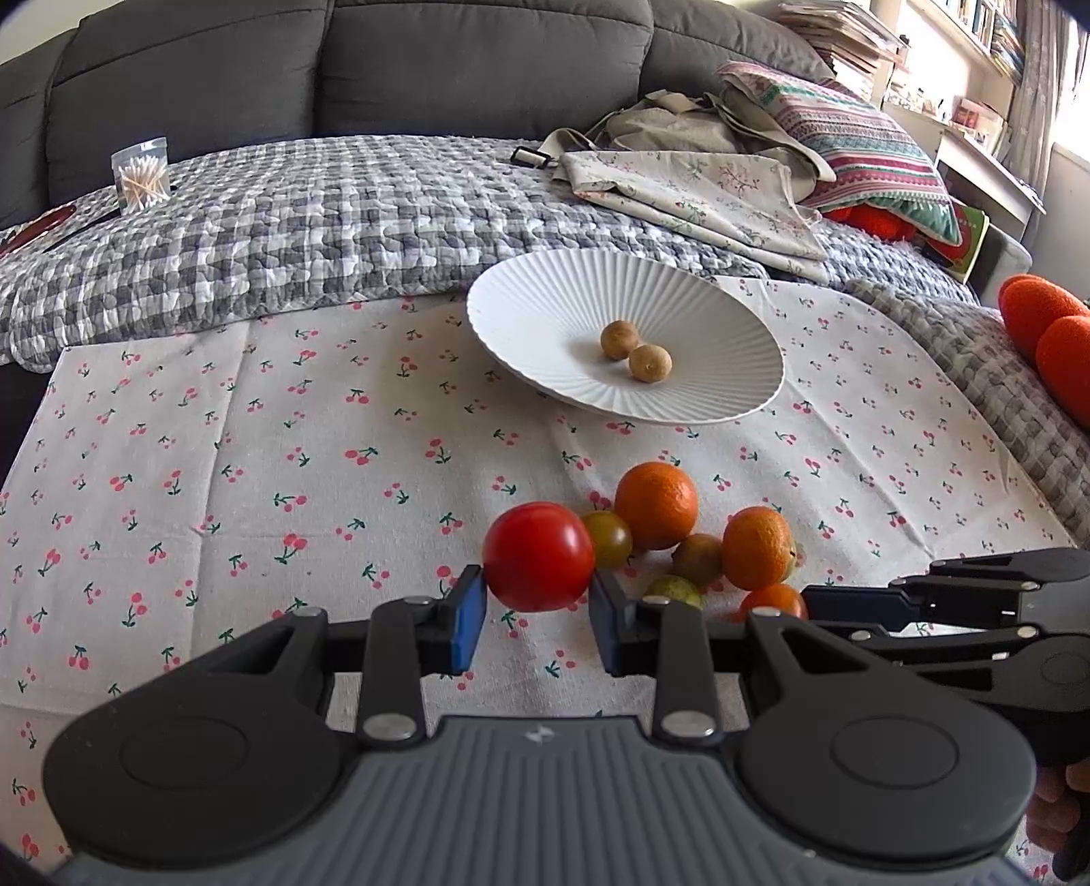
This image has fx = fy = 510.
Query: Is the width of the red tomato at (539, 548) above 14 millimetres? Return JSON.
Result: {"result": true}
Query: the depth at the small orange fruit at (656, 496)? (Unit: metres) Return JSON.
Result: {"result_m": 0.225}
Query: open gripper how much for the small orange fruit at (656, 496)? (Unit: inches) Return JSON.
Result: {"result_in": 1.4}
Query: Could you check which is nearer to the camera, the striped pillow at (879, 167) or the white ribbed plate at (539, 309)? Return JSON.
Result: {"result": "white ribbed plate"}
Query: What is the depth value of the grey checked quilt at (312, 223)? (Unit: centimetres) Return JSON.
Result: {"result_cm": 35.7}
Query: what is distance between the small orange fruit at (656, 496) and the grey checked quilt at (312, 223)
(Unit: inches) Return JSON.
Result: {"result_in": 13.6}
